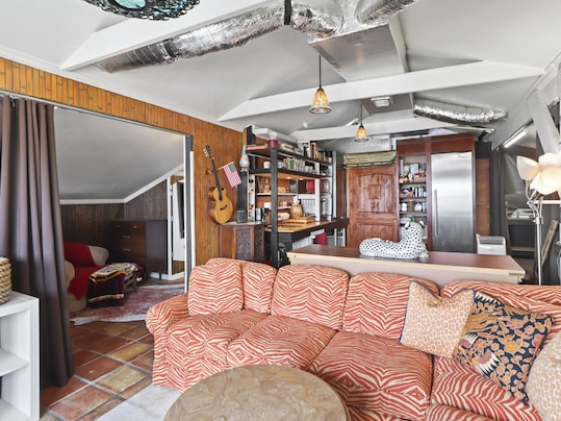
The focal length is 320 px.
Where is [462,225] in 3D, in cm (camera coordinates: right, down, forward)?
(292, 24, 506)

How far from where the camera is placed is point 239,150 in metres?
4.85

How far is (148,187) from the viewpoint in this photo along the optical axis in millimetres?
5496

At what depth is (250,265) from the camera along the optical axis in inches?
105

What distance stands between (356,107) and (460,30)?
262 cm

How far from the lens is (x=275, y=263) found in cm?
430

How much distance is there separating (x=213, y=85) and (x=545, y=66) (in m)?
3.21

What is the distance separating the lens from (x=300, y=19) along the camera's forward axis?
2.16 meters

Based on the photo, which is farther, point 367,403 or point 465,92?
point 465,92

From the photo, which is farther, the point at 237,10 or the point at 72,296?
the point at 72,296

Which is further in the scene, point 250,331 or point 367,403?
point 250,331

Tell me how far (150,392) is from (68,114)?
2.68 meters

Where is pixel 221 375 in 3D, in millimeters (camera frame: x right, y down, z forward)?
(-277, 770, 1471)

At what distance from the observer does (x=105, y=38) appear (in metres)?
2.36

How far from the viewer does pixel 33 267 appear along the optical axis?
2.29 meters

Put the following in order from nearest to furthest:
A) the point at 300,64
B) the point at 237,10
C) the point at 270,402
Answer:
1. the point at 270,402
2. the point at 237,10
3. the point at 300,64

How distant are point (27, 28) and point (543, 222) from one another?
4.74 meters

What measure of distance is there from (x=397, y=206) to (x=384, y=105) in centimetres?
239

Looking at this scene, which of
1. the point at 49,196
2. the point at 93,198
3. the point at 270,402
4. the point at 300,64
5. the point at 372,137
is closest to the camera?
the point at 270,402

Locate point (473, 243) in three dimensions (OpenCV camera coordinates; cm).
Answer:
(308, 53, 504)

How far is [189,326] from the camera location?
2.21 meters

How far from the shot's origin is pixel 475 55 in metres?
3.06

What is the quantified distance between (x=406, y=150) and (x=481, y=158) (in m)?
1.26
